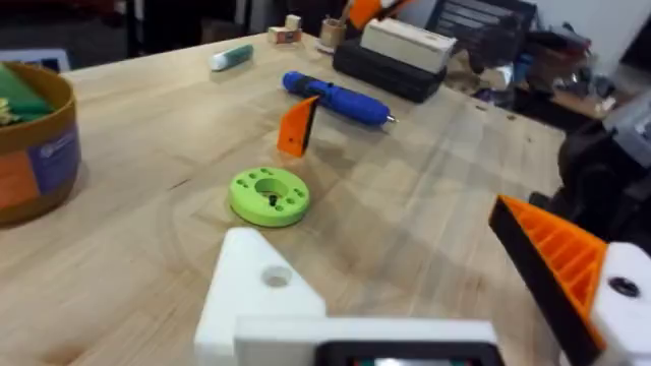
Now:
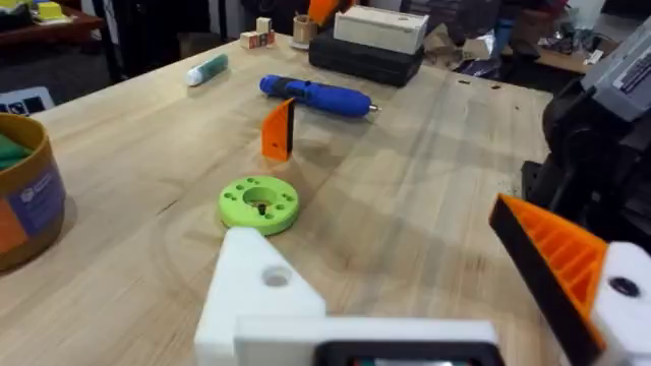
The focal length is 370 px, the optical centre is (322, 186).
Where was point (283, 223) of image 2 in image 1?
[291, 217]
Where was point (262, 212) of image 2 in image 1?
[273, 204]
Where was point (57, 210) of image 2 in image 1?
[71, 171]
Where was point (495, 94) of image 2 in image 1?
[510, 123]
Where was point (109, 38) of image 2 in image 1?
[133, 12]
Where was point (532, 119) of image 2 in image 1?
[543, 153]
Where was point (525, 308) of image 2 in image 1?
[520, 336]
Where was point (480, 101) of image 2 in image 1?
[495, 128]
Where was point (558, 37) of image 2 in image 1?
[574, 80]
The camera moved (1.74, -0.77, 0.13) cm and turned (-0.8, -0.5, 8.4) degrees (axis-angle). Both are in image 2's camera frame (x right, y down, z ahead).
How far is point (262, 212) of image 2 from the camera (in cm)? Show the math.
Match in image 1: (273, 204)
Lens distortion: small
With the camera's turn undone = (273, 204) rotated by (0.8, 0.5, -8.4) degrees = (279, 206)
Parallax in x = 279 − 262 = 17 px
Pixels from centre = 279 − 322 = -43 px
Depth = (focal length × move right − pixels from centre × move ahead) / parallax = (370 × 1.74 − (-43) × 0.13) / 17 = (643.8 − (-5.59)) / 17 = 649.39 / 17 = 38.2 cm
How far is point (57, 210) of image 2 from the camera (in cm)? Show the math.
Match in image 1: (71, 171)
Lens distortion: small
With the camera's turn undone = (71, 171) rotated by (0.8, 0.5, -8.4) degrees = (76, 202)
Parallax in x = 76 − 57 = 19 px
Pixels from centre = 76 − 322 = -246 px
Depth = (focal length × move right − pixels from centre × move ahead) / parallax = (370 × 1.74 − (-246) × 0.13) / 19 = (643.8 − (-31.98)) / 19 = 675.78 / 19 = 35.6 cm
